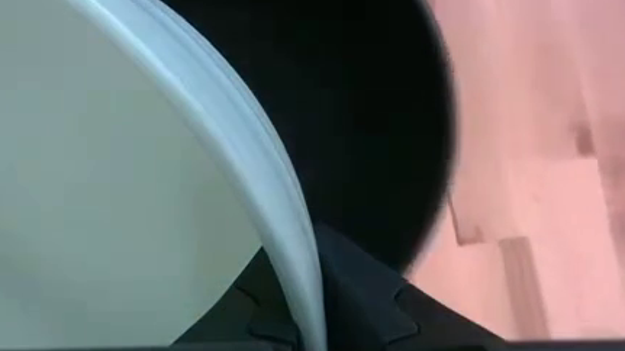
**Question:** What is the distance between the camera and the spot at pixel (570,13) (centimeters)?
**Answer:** 29.1 centimeters

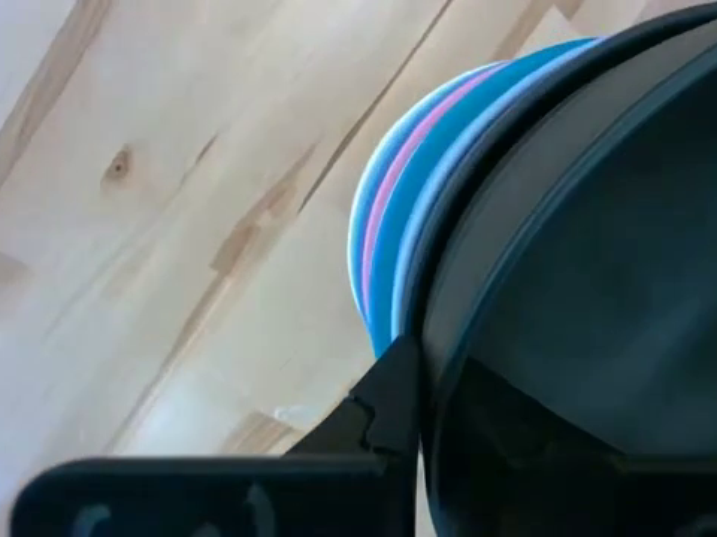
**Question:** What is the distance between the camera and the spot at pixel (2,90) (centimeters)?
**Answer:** 22.4 centimeters

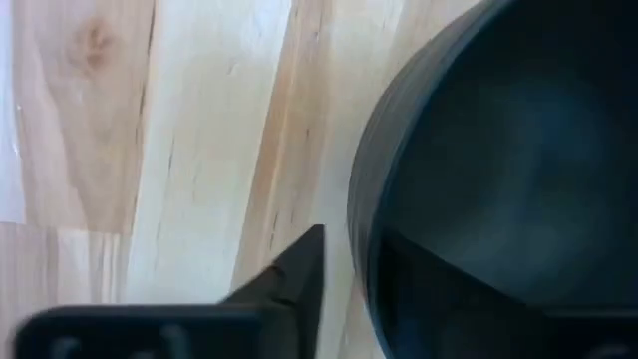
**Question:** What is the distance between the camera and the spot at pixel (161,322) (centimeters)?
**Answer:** 3.5 centimeters

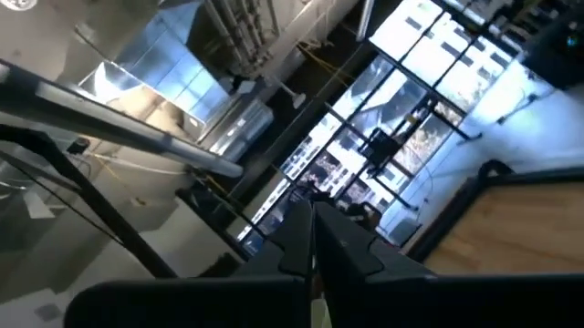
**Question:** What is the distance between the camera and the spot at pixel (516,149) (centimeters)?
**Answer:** 281.6 centimeters

